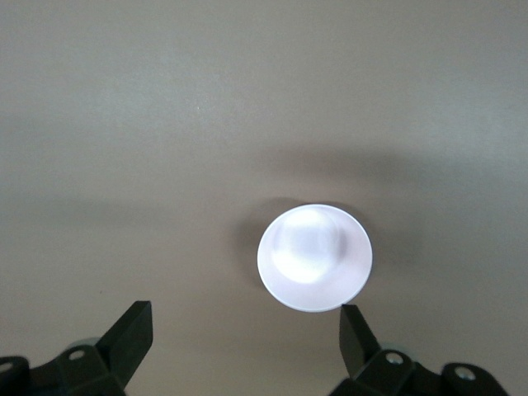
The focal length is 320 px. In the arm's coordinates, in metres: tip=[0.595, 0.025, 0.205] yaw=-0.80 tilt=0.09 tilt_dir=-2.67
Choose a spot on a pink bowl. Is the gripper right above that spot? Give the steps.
Pink bowl: pixel (313, 257)
Where the gripper would land: (262, 225)
Error right in the picture ≈ 0.059 m
Error up in the picture ≈ -0.037 m
Picture right, in the arm's axes = (cos(yaw), sin(yaw)) = (cos(-0.80), sin(-0.80)) = (0.697, -0.717)
Picture up, in the arm's axes = (-sin(yaw), cos(yaw)) = (0.717, 0.697)
Move = error right × picture right + error up × picture up = 0.059 × (0.697, -0.717) + (-0.037) × (0.717, 0.697) = (0.015, -0.068) m
Target = tip + move = (0.595, 0.025) + (0.015, -0.068) = (0.610, -0.043) m
Length of the move = √(0.015² + (-0.068)²) = 0.070 m
Lined up (within 0.02 m)? 0.070 ≥ 0.02, so no
